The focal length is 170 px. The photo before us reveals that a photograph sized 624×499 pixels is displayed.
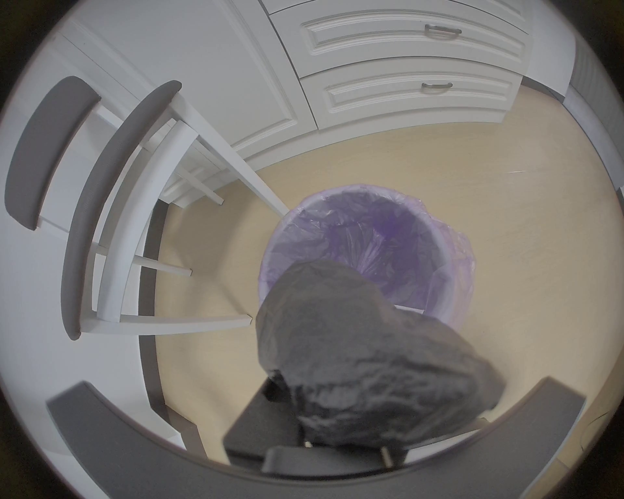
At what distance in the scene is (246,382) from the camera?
416 mm

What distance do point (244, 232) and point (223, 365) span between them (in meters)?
0.464

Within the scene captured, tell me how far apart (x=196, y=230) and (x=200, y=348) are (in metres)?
0.497

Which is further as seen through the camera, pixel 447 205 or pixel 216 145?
pixel 447 205

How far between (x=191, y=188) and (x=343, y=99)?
71.9cm

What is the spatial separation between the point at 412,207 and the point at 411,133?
0.515m

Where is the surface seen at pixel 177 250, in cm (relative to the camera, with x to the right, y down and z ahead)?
(-66.0, 0.1, 68.8)

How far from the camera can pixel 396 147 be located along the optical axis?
46.9cm

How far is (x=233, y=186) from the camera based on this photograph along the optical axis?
65.9 centimetres

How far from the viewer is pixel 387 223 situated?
0.754 feet

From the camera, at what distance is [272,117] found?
16.47 inches

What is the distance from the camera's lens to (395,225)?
218 millimetres

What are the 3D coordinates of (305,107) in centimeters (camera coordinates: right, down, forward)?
(-1.9, -41.7, 40.0)

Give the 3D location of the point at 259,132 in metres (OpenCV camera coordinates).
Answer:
(-0.170, -0.382, 0.463)

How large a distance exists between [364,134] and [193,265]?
2.766ft

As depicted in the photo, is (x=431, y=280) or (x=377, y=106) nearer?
(x=431, y=280)

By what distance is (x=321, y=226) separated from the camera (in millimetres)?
244

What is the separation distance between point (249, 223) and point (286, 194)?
6.52 inches

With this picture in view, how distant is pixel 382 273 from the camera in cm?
26.3

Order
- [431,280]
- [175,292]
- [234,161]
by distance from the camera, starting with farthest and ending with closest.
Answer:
[175,292], [234,161], [431,280]

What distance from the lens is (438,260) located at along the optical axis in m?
0.156

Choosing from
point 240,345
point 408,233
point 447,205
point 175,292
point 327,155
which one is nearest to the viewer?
point 408,233

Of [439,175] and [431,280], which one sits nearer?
[431,280]
